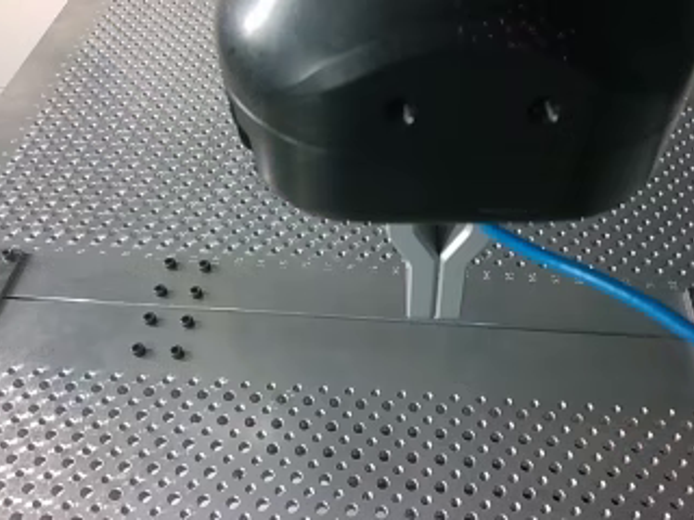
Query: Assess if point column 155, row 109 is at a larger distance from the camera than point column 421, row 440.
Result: yes
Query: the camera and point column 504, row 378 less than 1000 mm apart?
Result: yes
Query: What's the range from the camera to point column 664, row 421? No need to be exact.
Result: 472 mm
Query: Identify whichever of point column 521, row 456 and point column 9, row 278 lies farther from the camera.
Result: point column 9, row 278
